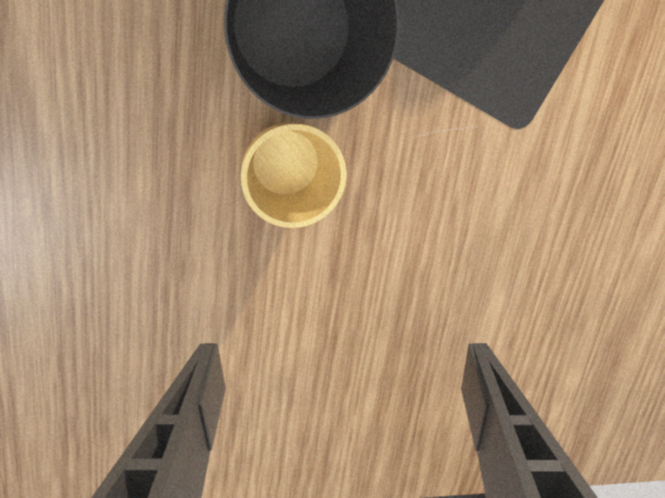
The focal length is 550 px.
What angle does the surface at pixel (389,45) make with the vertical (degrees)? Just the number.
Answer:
4
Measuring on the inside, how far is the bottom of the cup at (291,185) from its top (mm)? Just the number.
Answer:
29
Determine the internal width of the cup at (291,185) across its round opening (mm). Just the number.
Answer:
45
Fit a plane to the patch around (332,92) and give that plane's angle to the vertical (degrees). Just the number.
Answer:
7
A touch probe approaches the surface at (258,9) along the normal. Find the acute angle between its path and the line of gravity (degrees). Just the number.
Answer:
0
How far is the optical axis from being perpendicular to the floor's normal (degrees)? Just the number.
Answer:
64
